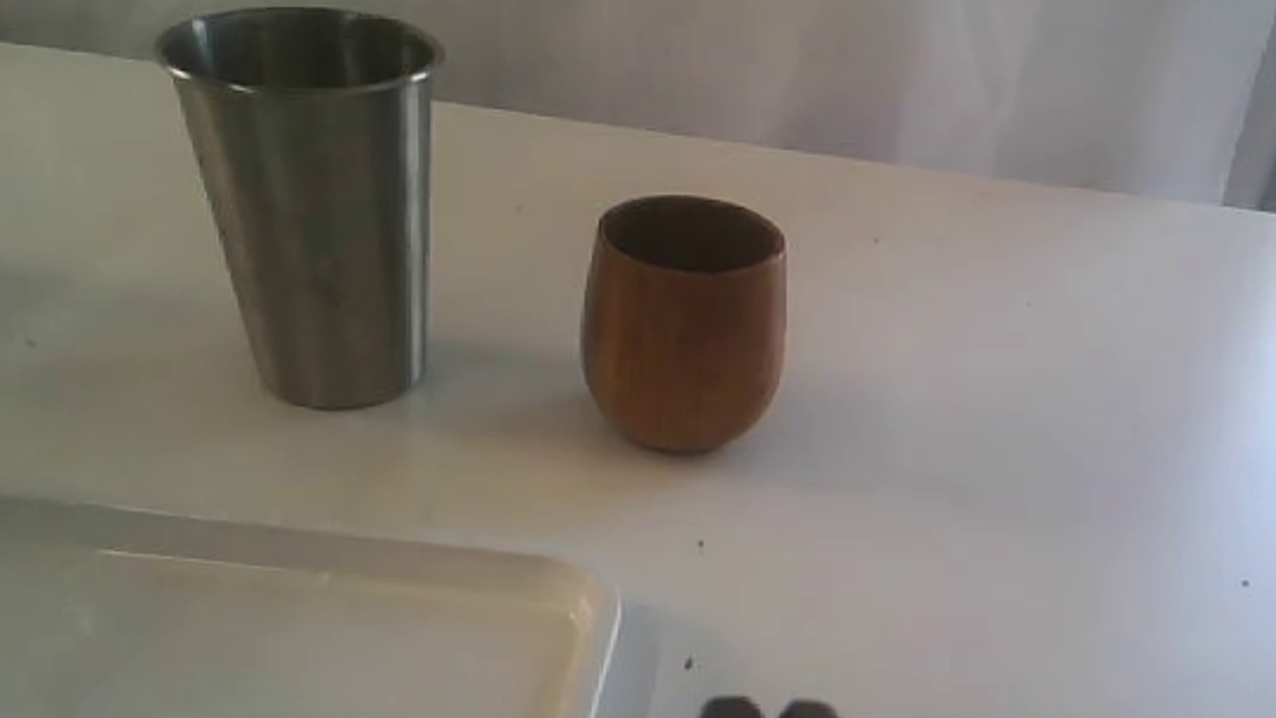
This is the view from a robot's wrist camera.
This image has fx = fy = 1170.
To pick up the wooden cup, how wide is it across?
A) 1.3 in
B) 2.9 in
B
Next, the distance between the steel tumbler at column 302, row 203 and the white tray at column 585, row 609.
A) 3.5 in
B) 6.4 in
B
Estimate how far from the lens the steel tumbler is.
A) 8.4 in
B) 15.0 in
B
Depth reading at the white tray?
A) 14.2 in
B) 6.7 in
A
